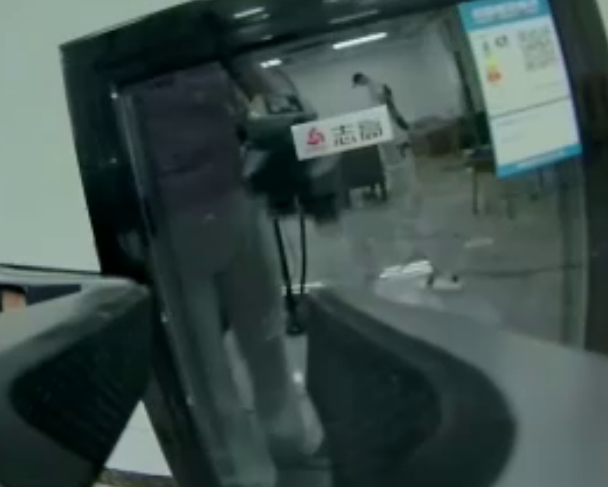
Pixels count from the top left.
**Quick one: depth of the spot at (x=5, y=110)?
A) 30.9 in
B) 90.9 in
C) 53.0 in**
A

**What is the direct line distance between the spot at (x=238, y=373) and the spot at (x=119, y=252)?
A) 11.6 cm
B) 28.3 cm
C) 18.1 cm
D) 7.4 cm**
A

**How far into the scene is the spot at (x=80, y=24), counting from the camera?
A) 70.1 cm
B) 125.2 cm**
A

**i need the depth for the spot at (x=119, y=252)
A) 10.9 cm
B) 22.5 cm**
B

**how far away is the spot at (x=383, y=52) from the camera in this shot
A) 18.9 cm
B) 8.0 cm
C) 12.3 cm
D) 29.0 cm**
A

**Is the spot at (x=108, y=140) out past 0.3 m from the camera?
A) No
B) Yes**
A

